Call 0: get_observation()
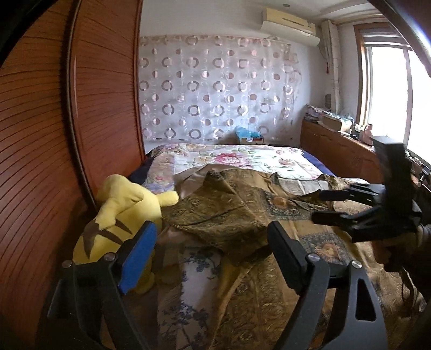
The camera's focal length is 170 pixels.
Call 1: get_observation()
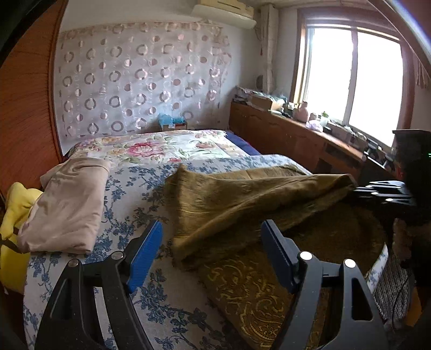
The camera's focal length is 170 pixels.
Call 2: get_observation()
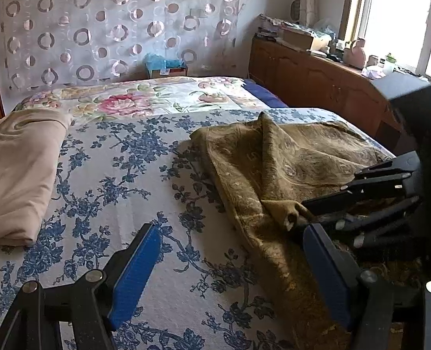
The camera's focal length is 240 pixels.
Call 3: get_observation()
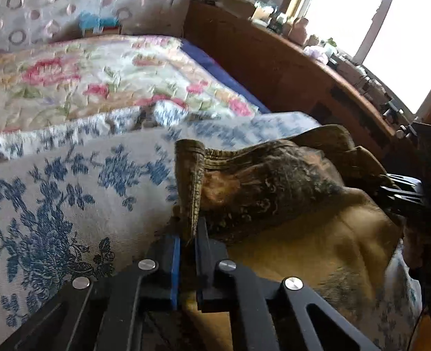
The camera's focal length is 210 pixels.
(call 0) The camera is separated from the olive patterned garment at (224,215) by 27 centimeters.
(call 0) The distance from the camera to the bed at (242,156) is 126 centimeters.
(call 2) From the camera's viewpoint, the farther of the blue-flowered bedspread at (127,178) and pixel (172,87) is pixel (172,87).
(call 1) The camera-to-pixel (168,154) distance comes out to 101 centimeters.
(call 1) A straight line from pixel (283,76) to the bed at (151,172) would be 209 centimeters long.
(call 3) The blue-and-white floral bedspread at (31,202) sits 11 centimeters from the camera.
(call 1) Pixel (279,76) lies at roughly 169 centimeters from the camera.
